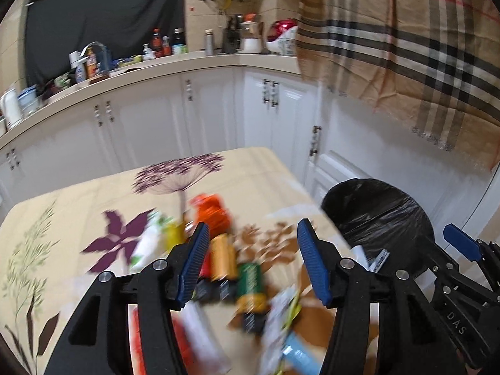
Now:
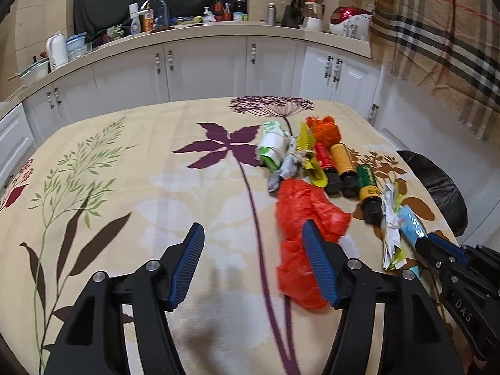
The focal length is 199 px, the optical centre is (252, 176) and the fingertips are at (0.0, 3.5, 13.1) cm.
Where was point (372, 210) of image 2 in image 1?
[248, 325]
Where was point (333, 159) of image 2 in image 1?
[209, 259]
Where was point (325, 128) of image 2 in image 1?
[205, 216]
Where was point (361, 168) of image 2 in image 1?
[241, 270]
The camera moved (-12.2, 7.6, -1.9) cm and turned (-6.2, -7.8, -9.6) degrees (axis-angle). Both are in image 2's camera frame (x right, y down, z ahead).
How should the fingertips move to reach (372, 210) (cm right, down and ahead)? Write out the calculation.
In image 1: (248, 325)
Lens distortion: too large to triangulate
Estimated depth ≈ 16.4 cm
Right of the camera ≈ 11.5 cm
Down from the camera ≈ 3.3 cm
From the fingertips = (right, down, depth) − fingertips = (11.5, 3.3, 16.4) − (0.0, 3.5, 13.1) = (11.5, -0.2, 3.3) cm
Is that point where the fingertips would close? no
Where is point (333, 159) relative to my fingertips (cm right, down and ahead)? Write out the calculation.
In image 1: (209, 259)
Lens distortion: too large to triangulate
Estimated depth ≈ 22.1 cm
Right of the camera ≈ 9.5 cm
Down from the camera ≈ -2.1 cm
From the fingertips = (right, down, depth) − fingertips = (9.5, -2.1, 22.1) − (0.0, 3.5, 13.1) = (9.5, -5.6, 9.0) cm
Is that point where the fingertips would close? no
